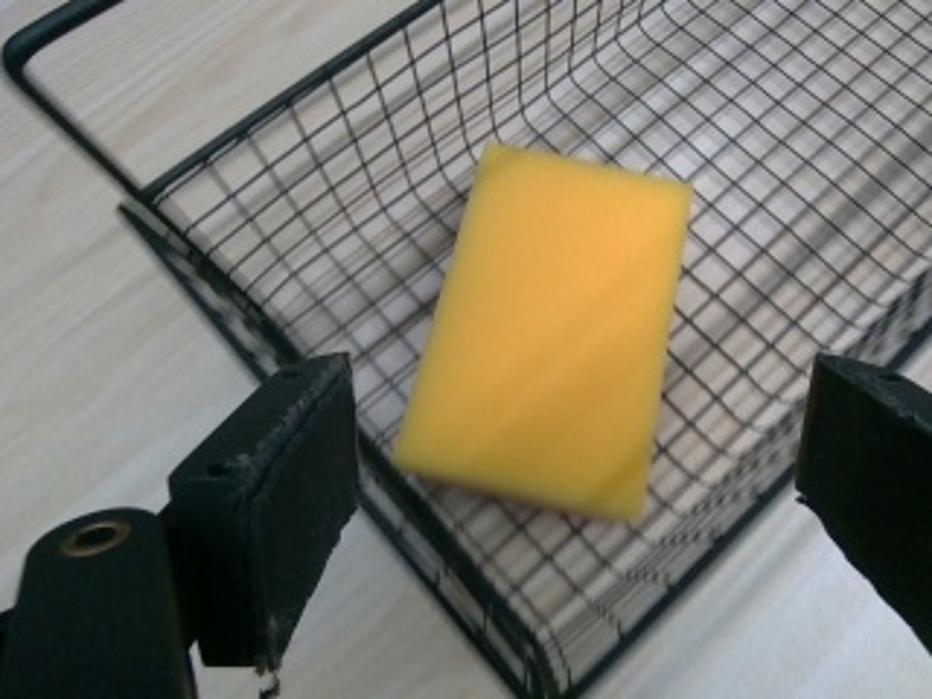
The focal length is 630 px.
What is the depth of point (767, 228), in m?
0.230
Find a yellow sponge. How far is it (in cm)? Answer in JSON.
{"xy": [531, 415], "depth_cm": 17.2}
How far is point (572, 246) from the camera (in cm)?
18.8
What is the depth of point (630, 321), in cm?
18.0
